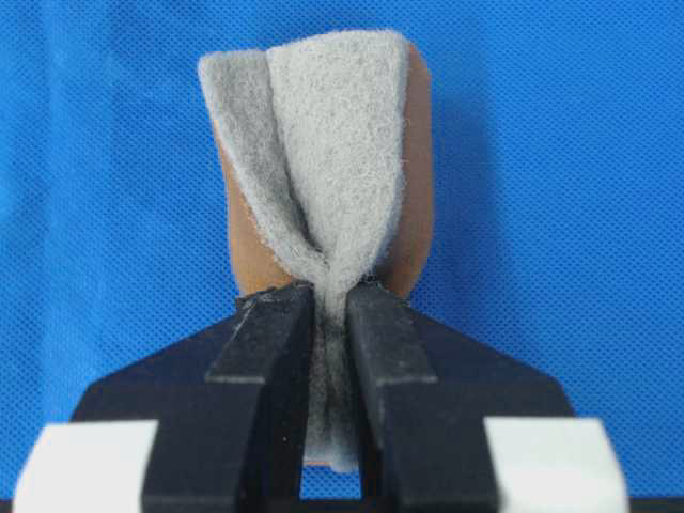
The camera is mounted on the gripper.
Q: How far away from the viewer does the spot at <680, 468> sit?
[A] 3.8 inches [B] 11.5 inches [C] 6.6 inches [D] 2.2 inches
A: [C]
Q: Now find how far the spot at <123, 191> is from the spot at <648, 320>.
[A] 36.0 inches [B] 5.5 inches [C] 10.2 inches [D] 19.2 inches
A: [B]
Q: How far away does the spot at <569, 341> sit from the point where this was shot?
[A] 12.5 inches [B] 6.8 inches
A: [B]
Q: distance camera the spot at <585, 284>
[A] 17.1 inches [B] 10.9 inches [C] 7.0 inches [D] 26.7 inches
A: [C]
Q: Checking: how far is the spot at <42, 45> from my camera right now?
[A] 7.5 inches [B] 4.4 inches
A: [A]
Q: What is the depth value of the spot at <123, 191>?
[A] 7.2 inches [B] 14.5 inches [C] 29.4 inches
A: [A]
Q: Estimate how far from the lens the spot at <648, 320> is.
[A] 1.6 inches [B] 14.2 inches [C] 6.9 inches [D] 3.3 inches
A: [C]
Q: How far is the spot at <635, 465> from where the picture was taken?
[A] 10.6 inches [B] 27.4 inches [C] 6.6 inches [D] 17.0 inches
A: [C]
